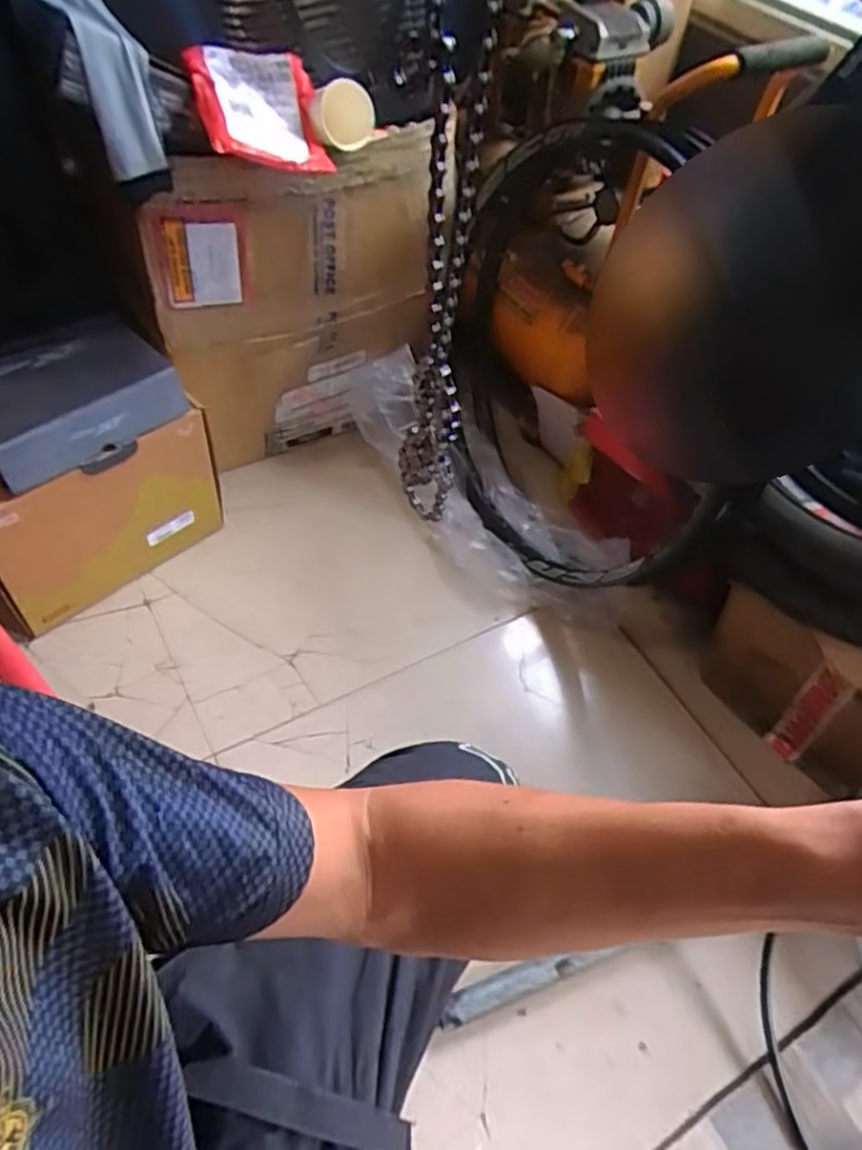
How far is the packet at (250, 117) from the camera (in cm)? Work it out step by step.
Opposite edges: (183, 53), (334, 172)
Real size ≈ 21.0 cm
Apparent size = sqrt((334 - 183)^2 + (172 - 53)^2) = 192 px
Focal length ≈ 750 px
Depth = focal length * real size / apparent size = 750 * 21.0 / 192 = 82.0 cm
